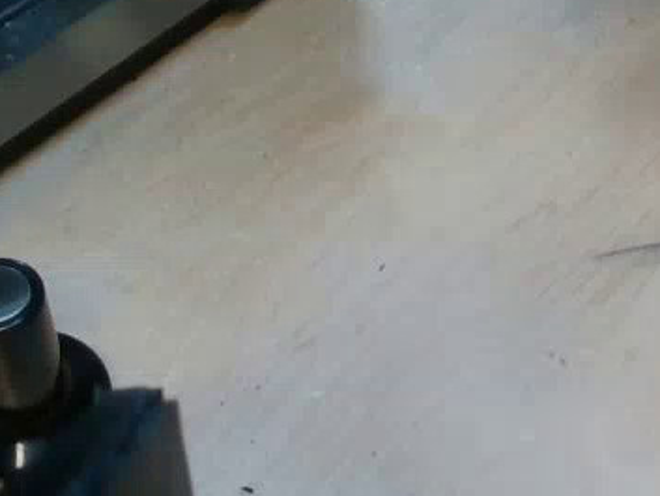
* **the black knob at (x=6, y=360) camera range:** 0.310 metres.
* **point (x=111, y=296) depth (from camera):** 0.386 metres.
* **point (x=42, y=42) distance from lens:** 0.385 metres.
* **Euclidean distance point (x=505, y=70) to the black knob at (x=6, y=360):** 0.243 metres.
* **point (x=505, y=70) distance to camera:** 0.464 metres.
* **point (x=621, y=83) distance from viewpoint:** 0.465 metres.
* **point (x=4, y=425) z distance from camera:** 0.338 metres.
